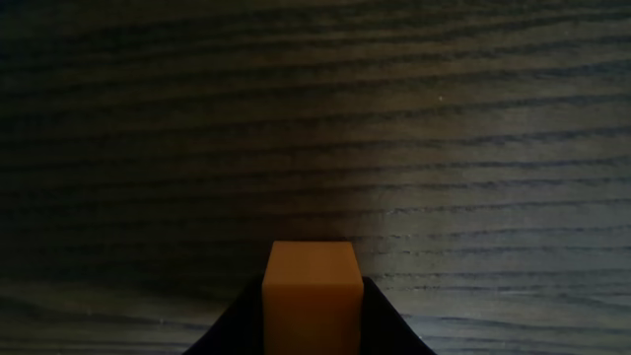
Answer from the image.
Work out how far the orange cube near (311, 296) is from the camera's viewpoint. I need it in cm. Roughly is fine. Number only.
8

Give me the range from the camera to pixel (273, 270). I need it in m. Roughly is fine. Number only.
0.08

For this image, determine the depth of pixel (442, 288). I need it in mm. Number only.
111

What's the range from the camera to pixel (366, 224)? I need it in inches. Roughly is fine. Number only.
4

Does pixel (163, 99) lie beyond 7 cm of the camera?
Yes.

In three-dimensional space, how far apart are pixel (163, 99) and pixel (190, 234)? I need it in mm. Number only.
43

